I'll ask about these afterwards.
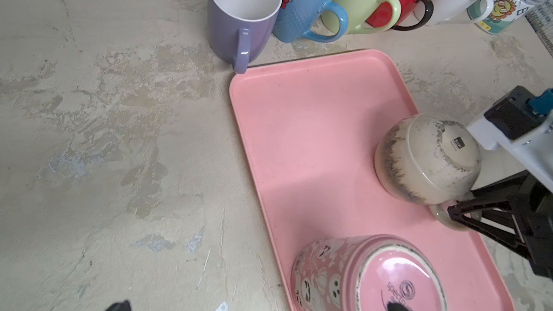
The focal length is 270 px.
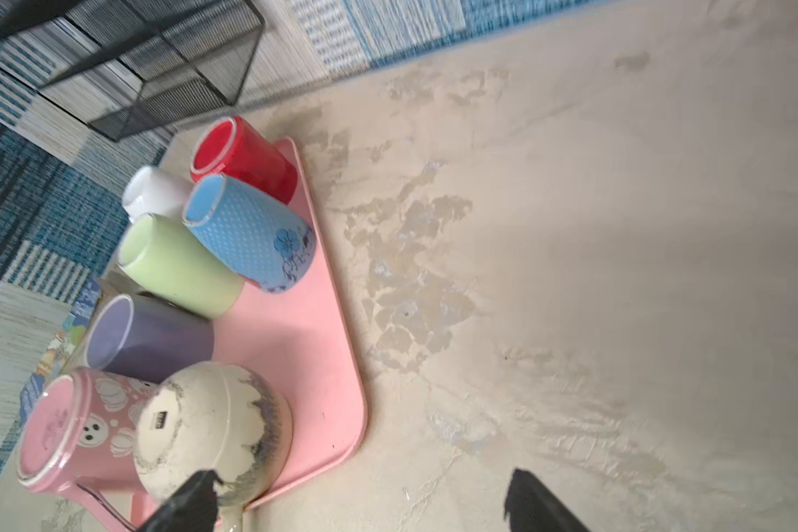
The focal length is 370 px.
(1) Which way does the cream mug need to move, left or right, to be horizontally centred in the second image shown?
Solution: right
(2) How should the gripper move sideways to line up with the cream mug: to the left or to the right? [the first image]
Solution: right
